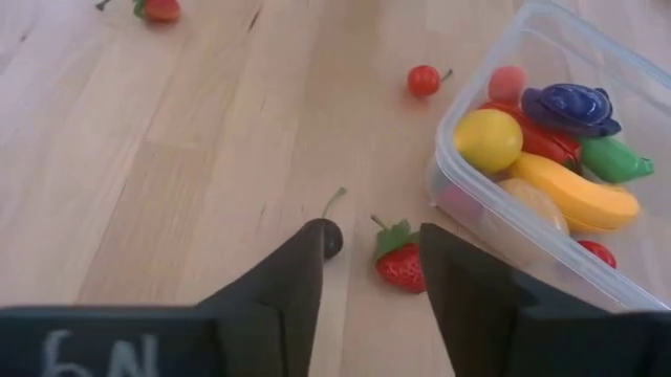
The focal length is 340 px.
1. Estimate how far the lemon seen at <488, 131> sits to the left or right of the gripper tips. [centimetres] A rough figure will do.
Just about 9 centimetres right.
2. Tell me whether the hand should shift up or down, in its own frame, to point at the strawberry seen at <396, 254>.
The gripper should go down.
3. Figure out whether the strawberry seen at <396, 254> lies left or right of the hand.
Right, that's it.
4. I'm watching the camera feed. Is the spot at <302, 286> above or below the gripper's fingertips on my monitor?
In the picture, the spot at <302, 286> is below the gripper's fingertips.
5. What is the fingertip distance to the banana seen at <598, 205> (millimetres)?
approx 202 millimetres
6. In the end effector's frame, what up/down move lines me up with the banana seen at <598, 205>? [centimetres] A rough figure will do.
Move 4 centimetres down.
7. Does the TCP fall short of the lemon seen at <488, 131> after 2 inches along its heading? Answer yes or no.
yes
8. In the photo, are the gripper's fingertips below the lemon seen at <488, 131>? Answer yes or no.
Yes.
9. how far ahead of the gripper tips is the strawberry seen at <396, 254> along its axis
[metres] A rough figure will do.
Approximately 0.07 metres.
